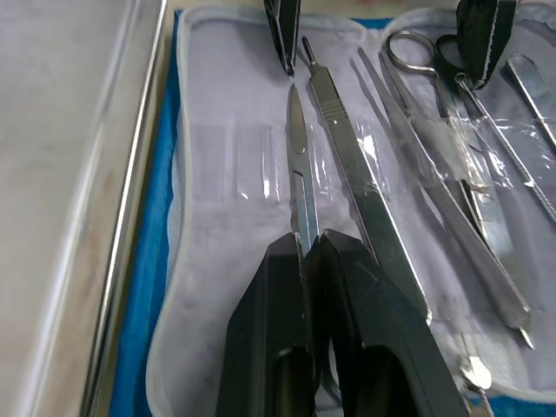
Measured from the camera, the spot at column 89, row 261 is 94 millimetres away.
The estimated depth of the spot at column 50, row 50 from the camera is 158 millimetres.
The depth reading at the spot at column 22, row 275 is 108 millimetres.
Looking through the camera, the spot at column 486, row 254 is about 102 millimetres away.
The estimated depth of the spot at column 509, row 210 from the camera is 112 millimetres.
